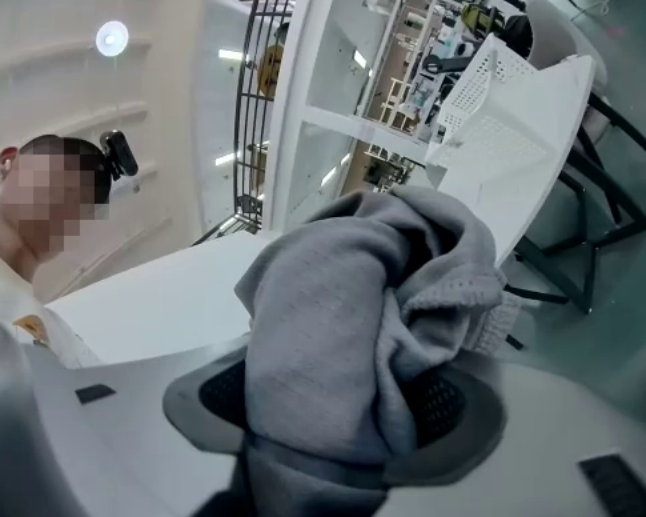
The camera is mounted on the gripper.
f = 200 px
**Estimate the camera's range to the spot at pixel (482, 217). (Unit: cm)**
~48.8 cm.

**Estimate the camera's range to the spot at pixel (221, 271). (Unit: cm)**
~142.1 cm.

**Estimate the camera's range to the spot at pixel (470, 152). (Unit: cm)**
~40.1 cm.

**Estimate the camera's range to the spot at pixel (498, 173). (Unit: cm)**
~42.3 cm.

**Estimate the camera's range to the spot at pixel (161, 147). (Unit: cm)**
~381.3 cm.

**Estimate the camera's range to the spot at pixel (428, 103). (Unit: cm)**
~196.6 cm.

